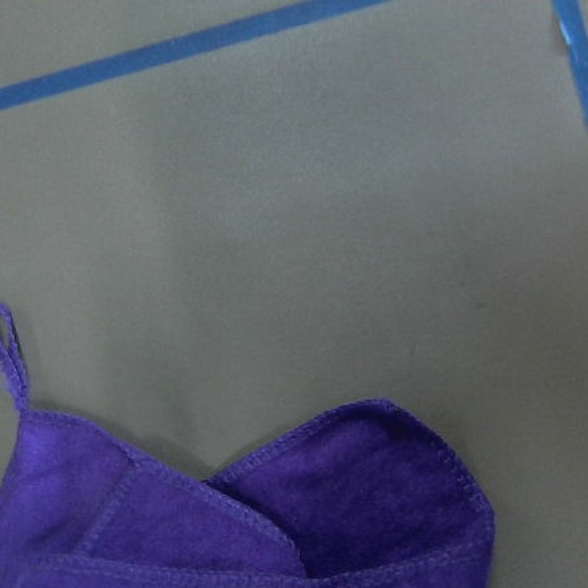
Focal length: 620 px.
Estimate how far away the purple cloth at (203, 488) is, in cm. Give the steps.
True size ≈ 19.4 cm
Edges: (7, 472), (491, 512)
Apparent size = √((491 - 7)² + (512 - 472)²) = 486 px
Distance = focal length · true size / apparent size = 620 · 19.4 / 486 = 24.7 cm
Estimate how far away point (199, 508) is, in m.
0.237
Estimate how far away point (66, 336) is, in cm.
26.6
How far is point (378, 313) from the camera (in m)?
0.250
